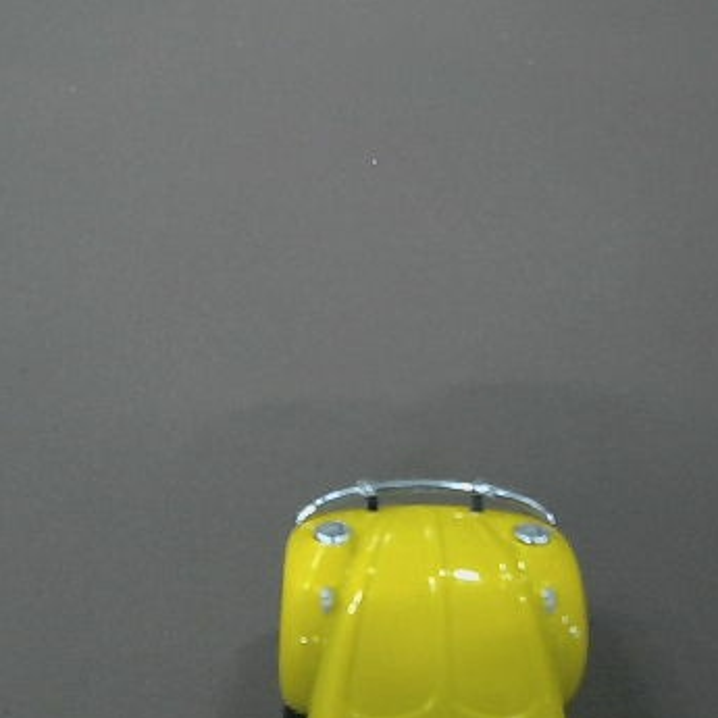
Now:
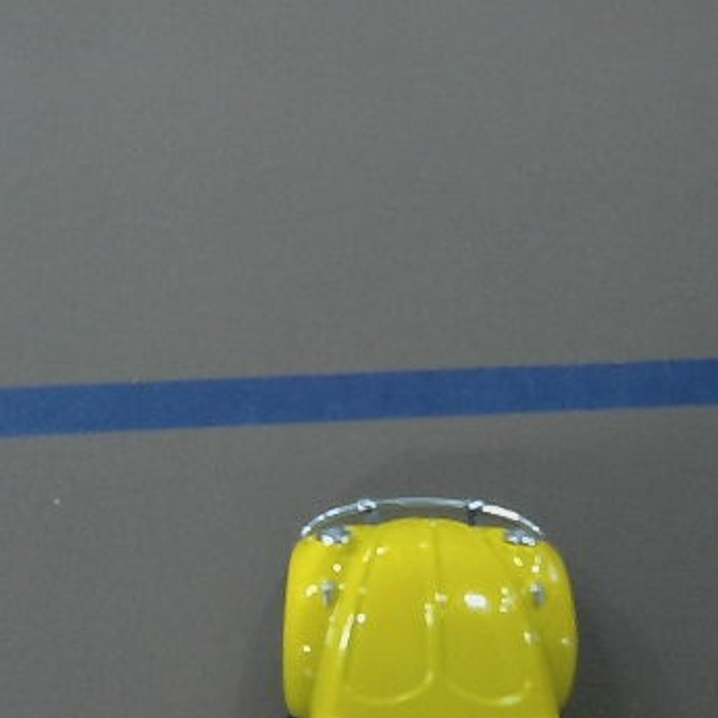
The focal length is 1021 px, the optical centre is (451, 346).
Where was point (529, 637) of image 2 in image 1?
moved
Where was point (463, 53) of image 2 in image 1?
[437, 366]
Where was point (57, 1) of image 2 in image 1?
out of view
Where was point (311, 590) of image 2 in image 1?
moved
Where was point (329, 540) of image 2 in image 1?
moved
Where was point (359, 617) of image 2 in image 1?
moved
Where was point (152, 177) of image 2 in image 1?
[93, 537]
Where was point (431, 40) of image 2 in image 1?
[403, 351]
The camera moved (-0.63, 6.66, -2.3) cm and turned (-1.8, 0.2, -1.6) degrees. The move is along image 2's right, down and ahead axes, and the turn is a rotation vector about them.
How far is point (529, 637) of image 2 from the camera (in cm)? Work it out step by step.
Match in image 1: it moved, so can't triangulate
Estimated depth ≈ 14.8 cm
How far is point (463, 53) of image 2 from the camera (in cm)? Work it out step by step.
Match in image 1: (437, 366)
Lens distortion: small
Corrected for the turn = (437, 366) rotated by (1.8, -0.2, 1.6) degrees = (433, 333)
Shift in y = 333 - 53 = 280 px
Pixels from centre = 333 - 346 = -13 px
Depth = (focal length * move down - pixels from centre * move ahead) / shift = (1021 * 6.66 - (-13) * (-2.3)) / 280 = (6799.86 - 29.9) / 280 = 6769.96 / 280 = 24.2 cm
